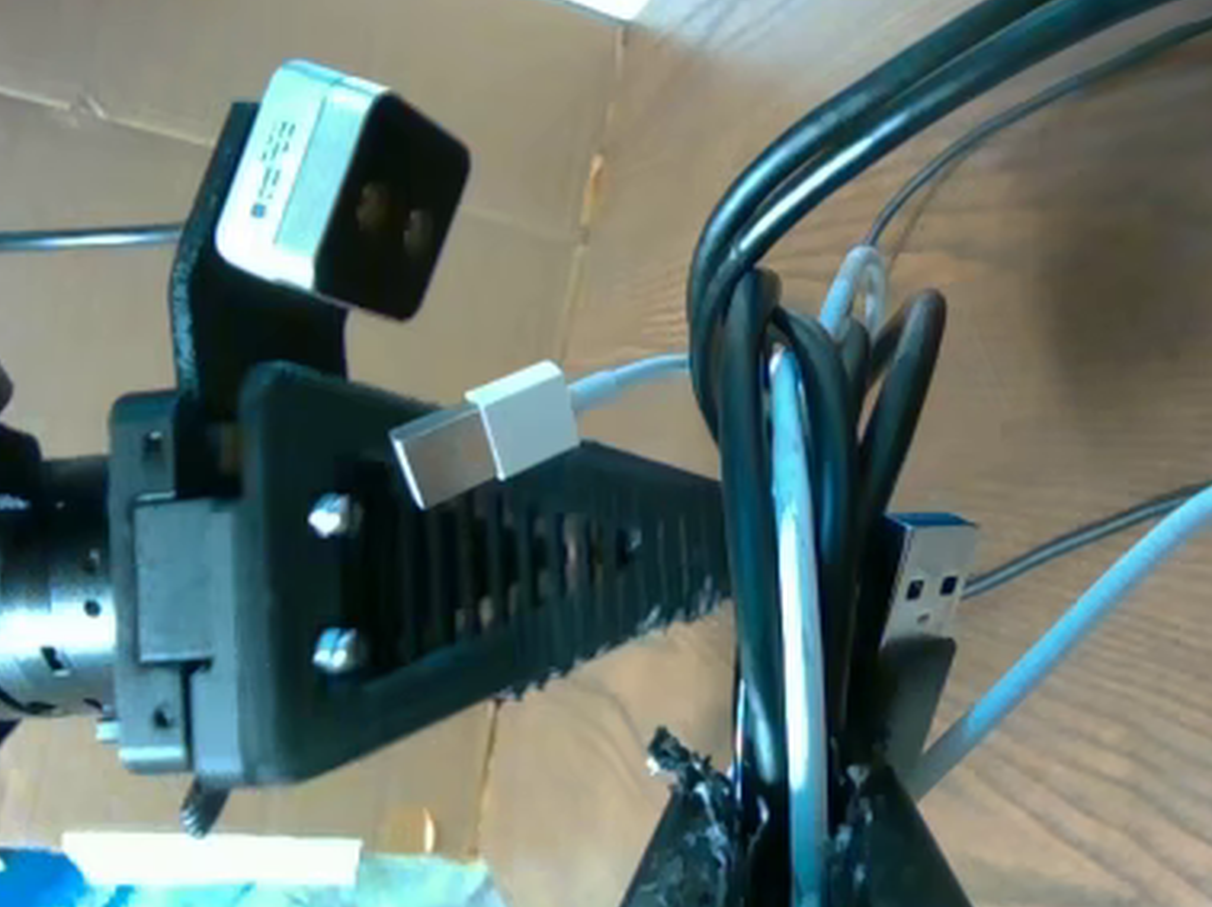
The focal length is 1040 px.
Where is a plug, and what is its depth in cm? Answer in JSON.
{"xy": [354, 171], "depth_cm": 19.4}
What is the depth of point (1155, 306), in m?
0.295
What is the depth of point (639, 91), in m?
0.907
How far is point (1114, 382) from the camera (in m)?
0.305
